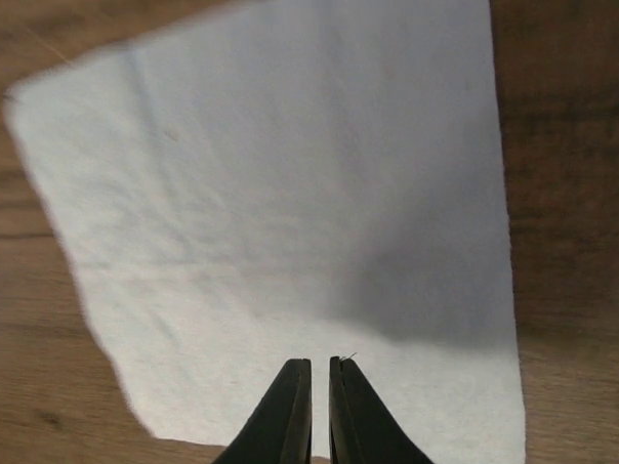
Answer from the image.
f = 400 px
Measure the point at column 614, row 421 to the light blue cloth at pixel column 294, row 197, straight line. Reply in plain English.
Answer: The segment joining the point at column 614, row 421 and the light blue cloth at pixel column 294, row 197 has a length of 0.094 metres.
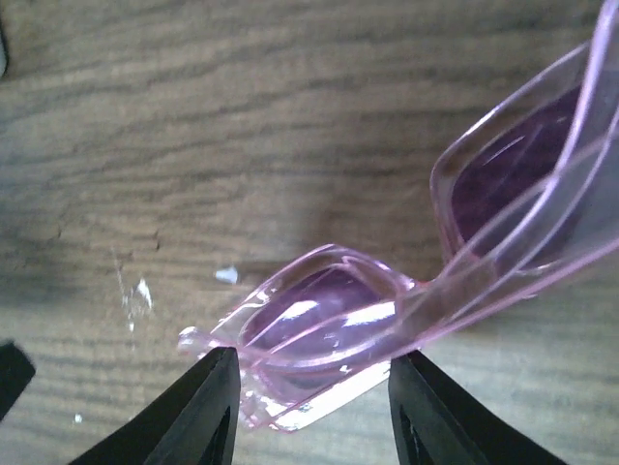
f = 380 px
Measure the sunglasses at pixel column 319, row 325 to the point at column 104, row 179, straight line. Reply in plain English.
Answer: The segment joining the sunglasses at pixel column 319, row 325 and the point at column 104, row 179 has a length of 0.088 metres.
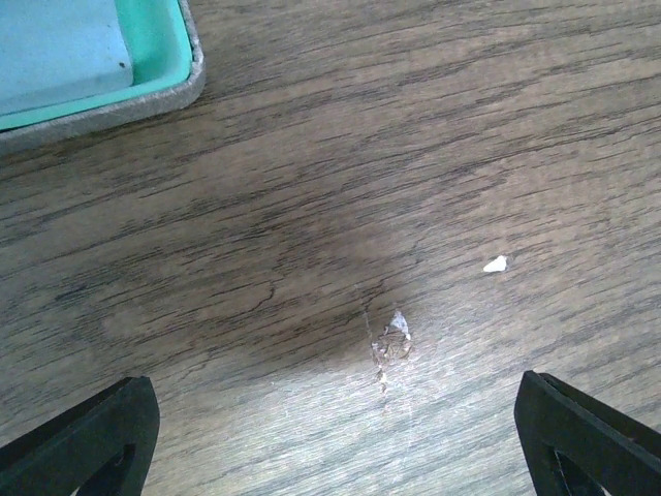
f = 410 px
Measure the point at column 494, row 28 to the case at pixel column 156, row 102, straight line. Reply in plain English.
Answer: The segment joining the point at column 494, row 28 and the case at pixel column 156, row 102 has a length of 0.101 metres.
